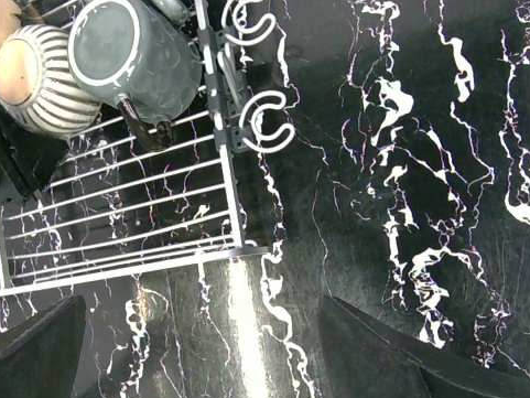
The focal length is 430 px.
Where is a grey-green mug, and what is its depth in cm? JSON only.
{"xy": [134, 53], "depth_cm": 33.0}
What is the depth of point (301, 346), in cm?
42.0
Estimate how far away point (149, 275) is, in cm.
49.0
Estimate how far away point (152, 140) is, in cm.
38.3
